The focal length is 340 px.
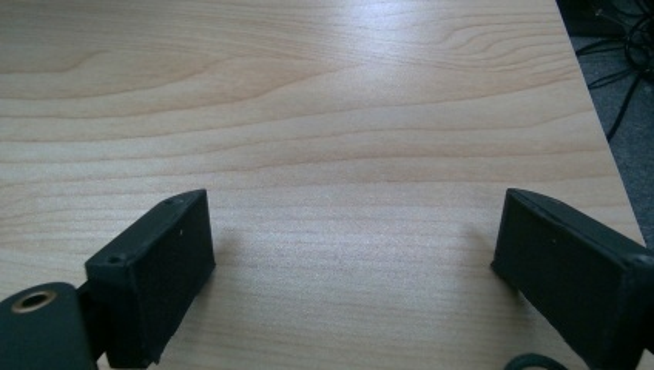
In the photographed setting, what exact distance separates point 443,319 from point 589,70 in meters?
1.335

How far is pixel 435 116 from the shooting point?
125 mm

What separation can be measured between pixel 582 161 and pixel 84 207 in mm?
169

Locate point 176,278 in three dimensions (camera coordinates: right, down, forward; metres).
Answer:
(-0.032, 0.020, 0.071)

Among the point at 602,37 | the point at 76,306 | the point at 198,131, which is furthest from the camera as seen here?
the point at 602,37

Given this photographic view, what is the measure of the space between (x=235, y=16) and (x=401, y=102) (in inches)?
3.42

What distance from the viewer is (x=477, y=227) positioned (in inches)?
4.13

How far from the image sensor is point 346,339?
0.091 meters

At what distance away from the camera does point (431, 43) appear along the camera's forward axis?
0.467ft

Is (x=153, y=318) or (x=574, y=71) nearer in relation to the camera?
(x=153, y=318)

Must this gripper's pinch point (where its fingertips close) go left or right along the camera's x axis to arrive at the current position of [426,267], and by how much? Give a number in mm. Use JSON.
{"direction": "right", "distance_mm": 21}

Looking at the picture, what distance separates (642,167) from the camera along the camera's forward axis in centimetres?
91.6

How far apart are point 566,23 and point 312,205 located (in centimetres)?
142.9

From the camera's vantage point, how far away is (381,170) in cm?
11.5

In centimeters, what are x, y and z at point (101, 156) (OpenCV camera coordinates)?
(-8.0, -1.0, 11.8)

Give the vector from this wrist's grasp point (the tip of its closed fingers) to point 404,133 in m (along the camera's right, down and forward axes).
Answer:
(0.020, -0.025, 0.009)

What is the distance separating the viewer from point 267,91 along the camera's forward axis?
0.131 m

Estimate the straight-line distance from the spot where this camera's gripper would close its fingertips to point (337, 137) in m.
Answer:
0.025

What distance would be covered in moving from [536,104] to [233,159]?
11.5cm

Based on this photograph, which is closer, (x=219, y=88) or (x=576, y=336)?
(x=576, y=336)

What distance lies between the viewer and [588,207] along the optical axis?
0.352 feet

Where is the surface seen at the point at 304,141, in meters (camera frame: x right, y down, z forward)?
(-0.008, -0.016, 0.120)

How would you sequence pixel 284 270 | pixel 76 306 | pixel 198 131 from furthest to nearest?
pixel 198 131 → pixel 284 270 → pixel 76 306

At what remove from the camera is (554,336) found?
9.1 centimetres

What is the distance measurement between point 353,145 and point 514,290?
0.067 meters

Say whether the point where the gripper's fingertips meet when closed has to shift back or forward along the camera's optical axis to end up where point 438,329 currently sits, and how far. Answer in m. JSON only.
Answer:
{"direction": "back", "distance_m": 0.021}
